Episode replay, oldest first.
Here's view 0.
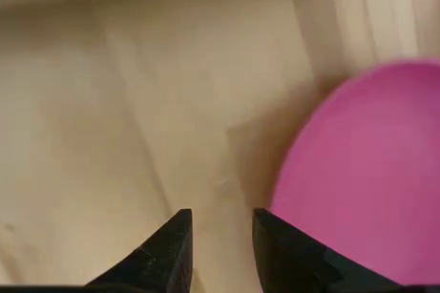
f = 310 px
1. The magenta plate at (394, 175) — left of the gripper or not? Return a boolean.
False
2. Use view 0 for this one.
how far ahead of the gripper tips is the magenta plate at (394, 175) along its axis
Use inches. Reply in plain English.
It's 4.4 inches.
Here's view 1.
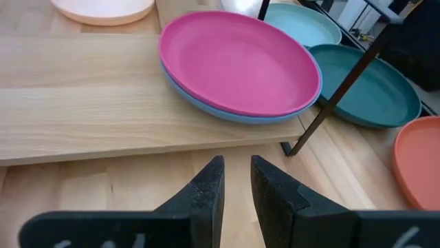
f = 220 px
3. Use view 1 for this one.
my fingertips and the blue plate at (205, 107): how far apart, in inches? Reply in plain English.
Around 4.5 inches, I'd say.
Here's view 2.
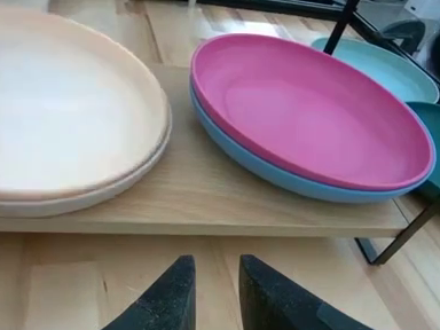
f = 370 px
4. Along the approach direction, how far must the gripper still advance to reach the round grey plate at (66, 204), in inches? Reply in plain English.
Still 3.7 inches.
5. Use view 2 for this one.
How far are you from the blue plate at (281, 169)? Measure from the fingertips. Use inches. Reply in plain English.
Looks like 5.2 inches.
